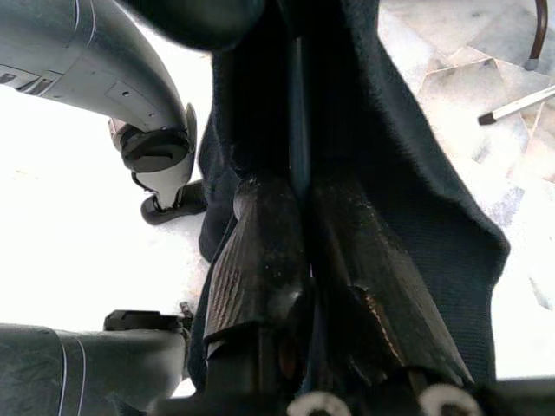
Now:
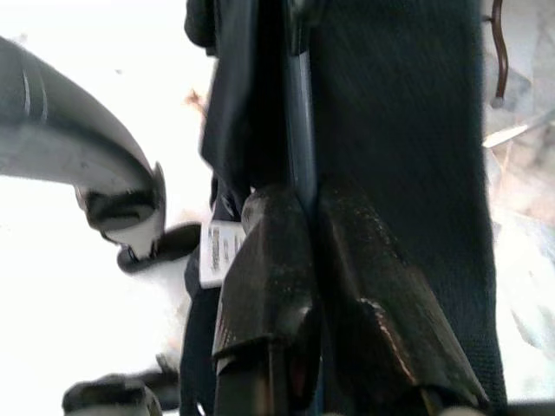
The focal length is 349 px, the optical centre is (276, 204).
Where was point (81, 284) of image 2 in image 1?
[106, 233]
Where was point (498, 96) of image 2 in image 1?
[532, 57]
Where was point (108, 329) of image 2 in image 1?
[132, 276]
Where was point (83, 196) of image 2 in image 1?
[119, 131]
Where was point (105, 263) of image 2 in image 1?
[128, 213]
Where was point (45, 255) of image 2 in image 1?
[71, 204]
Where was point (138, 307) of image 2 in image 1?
[161, 256]
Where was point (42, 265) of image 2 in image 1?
[68, 213]
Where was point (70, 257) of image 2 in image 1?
[95, 207]
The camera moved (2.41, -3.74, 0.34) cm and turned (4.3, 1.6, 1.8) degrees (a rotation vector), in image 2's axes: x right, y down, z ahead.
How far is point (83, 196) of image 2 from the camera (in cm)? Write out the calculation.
Match in image 1: (119, 131)
Lens distortion: small
Without the rotation = (119, 131) rotated by (-4.3, -1.6, -1.8) degrees = (107, 162)
Parallax in y = 162 - 196 = -34 px
Pixels from centre = 162 - 204 = -42 px
Depth = (focal length × move down - pixels from centre × move ahead) / parallax = (349 × (-3.74) - (-42) × 0.34) / (-34) = (-1305.26 - (-14.28)) / (-34) = -1290.98 / (-34) = 38.0 cm
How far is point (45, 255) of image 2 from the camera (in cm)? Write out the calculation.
Match in image 1: (71, 204)
Lens distortion: small
Without the rotation = (71, 204) rotated by (-4.3, -1.6, -1.8) degrees = (57, 237)
Parallax in y = 237 - 255 = -18 px
Pixels from centre = 237 - 204 = 33 px
Depth = (focal length × move down - pixels from centre × move ahead) / parallax = (349 × (-3.74) - 33 × 0.34) / (-18) = (-1305.26 - 11.22) / (-18) = -1316.48 / (-18) = 73.1 cm
